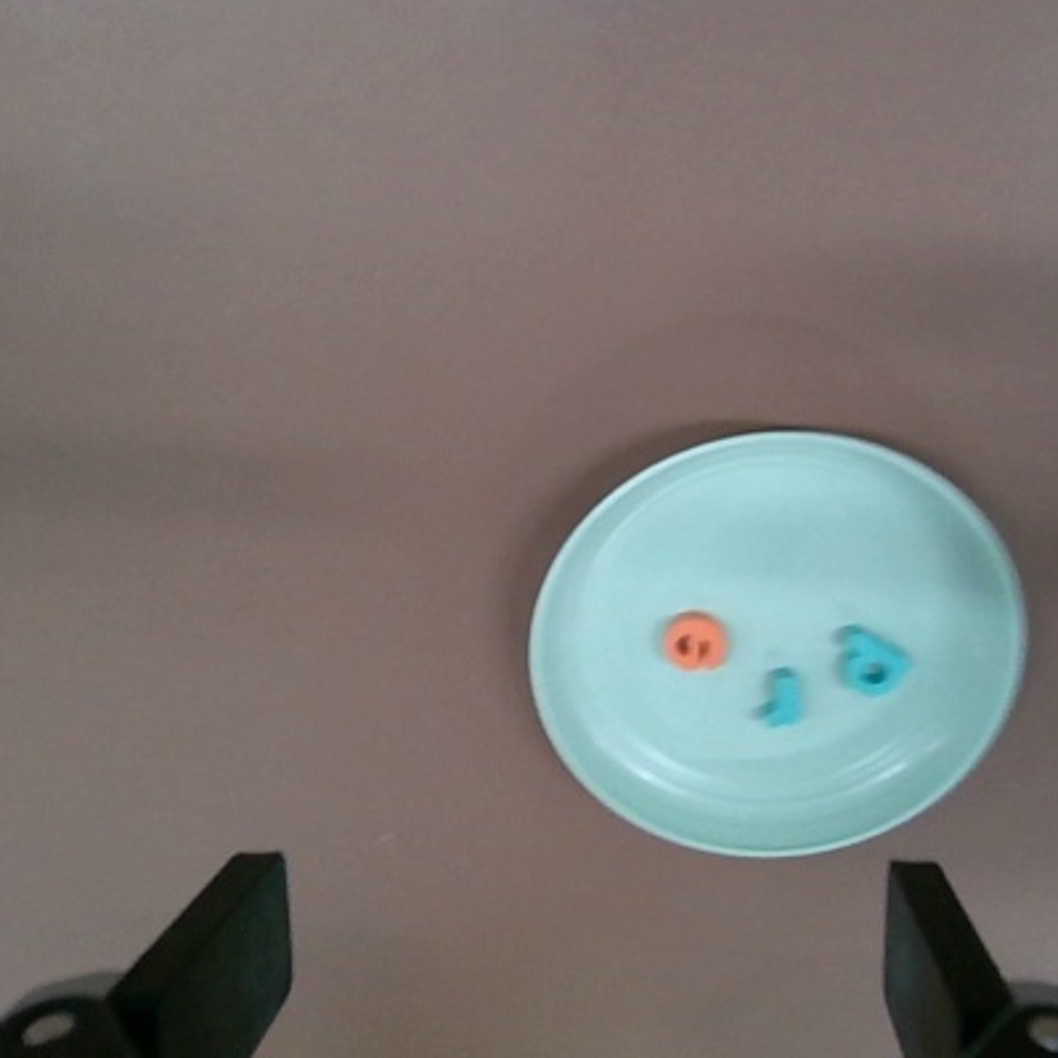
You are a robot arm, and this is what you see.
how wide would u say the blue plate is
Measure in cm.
20.0
